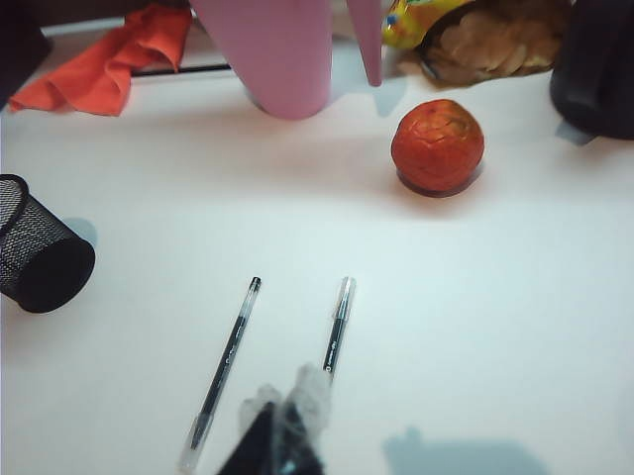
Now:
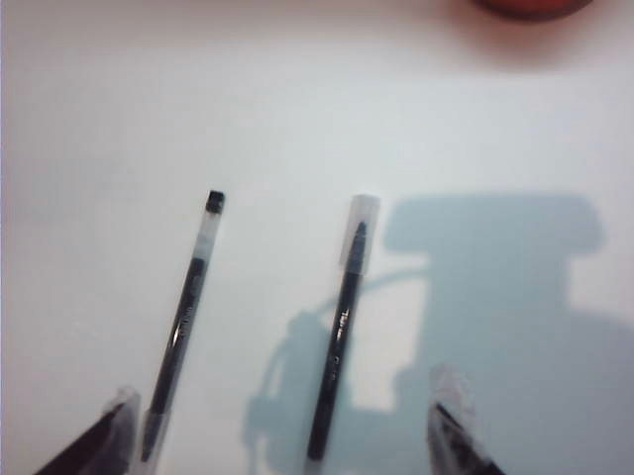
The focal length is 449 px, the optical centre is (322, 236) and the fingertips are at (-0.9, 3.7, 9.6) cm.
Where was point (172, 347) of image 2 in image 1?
[221, 371]
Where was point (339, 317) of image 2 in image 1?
[331, 344]
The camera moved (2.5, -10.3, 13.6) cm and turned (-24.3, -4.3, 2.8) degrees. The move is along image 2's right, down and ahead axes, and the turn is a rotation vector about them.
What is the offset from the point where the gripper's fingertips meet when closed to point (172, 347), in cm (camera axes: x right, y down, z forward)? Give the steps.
Match in image 1: (221, 371)
Lens distortion: small
With the camera's turn undone = (221, 371) rotated by (24.3, 4.3, -2.8) degrees = (261, 180)
Parallax in y = 180 - 347 = -167 px
Pixels from centre = 180 - 236 = -56 px
Depth = (focal length * move down - pixels from centre * move ahead) / parallax = (449 * (-10.3) - (-56) * 13.6) / (-167) = (-4624.7 - (-761.6)) / (-167) = -3863.1 / (-167) = 23.1 cm
Right of the camera = (x - centre x) * depth / focal length = (172 - 322) * 23.1 / 449 = -7.7 cm
Down from the camera = (y - centre y) * depth / focal length = (347 - 236) * 23.1 / 449 = 5.7 cm
Offset = (right, down, depth) - fingertips = (-7.7, 5.7, 23.1) - (-0.9, 3.7, 9.6) = (-6.8, 2.0, 13.5) cm
Between the fingers? no
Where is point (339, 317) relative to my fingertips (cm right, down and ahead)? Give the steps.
Match in image 1: (331, 344)
Lens distortion: small
With the camera's turn undone = (331, 344) rotated by (24.3, 4.3, -2.8) degrees = (366, 149)
Parallax in y = 149 - 317 = -168 px
Pixels from centre = 149 - 236 = -87 px
Depth = (focal length * move down - pixels from centre * move ahead) / parallax = (449 * (-10.3) - (-87) * 13.6) / (-168) = (-4624.7 - (-1183.2)) / (-168) = -3441.5 / (-168) = 20.5 cm
Right of the camera = (x - centre x) * depth / focal length = (339 - 322) * 20.5 / 449 = 0.8 cm
Down from the camera = (y - centre y) * depth / focal length = (317 - 236) * 20.5 / 449 = 3.7 cm
Offset = (right, down, depth) - fingertips = (0.8, 3.7, 20.5) - (-0.9, 3.7, 9.6) = (1.7, 0.0, 10.9) cm
Between the fingers? no
